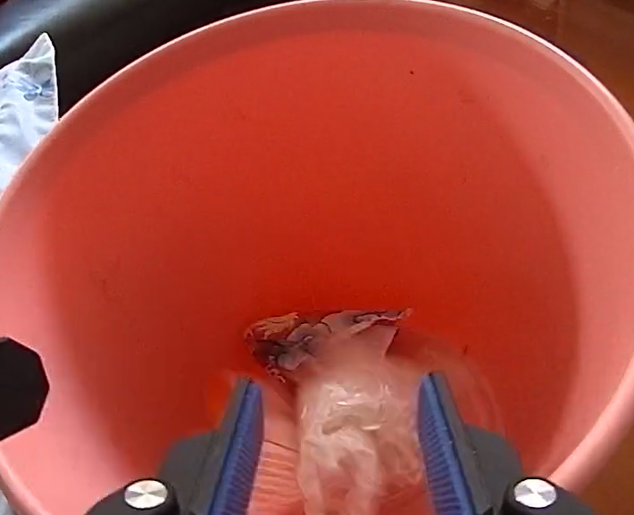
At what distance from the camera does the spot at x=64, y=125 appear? about 20.4 centimeters
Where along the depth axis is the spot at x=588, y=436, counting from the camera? about 9.8 centimeters
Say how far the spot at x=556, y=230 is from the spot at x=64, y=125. about 20.2 centimeters
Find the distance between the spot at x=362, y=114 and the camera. about 24.6 centimeters
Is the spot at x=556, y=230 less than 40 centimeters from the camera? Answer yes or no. yes
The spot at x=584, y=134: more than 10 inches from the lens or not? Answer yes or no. no
